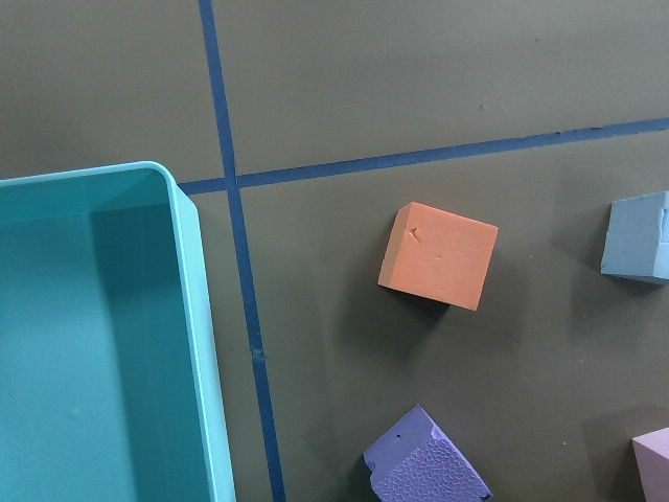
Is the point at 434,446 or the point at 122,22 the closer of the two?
the point at 434,446

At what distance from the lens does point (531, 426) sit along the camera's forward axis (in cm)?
39.3

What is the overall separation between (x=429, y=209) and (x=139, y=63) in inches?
9.80

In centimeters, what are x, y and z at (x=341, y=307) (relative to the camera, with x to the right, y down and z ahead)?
(0.5, 4.3, 38.4)

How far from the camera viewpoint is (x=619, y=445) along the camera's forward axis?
1.304 feet

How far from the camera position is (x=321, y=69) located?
38.5 centimetres

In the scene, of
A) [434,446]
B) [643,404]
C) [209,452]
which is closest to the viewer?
[209,452]

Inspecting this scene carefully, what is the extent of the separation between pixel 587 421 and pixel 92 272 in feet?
1.348

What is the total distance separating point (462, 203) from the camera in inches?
15.40

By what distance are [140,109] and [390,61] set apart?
199mm

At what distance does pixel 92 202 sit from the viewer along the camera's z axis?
0.342 m

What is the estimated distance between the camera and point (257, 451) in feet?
1.243

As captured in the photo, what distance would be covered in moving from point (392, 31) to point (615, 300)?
0.931ft

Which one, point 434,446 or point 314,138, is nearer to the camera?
point 434,446

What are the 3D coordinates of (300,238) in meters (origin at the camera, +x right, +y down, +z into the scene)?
(-0.027, -0.012, 0.383)

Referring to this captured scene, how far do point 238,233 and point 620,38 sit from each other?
0.353 metres

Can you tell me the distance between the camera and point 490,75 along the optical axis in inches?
15.50

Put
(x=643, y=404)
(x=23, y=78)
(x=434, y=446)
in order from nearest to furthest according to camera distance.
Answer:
1. (x=434, y=446)
2. (x=23, y=78)
3. (x=643, y=404)

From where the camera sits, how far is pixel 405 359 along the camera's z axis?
38.7cm

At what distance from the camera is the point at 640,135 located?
15.80 inches

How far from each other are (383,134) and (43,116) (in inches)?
10.31

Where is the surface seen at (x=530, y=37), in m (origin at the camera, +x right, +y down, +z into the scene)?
(0.160, -0.177, 0.396)

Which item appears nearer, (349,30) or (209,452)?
(209,452)
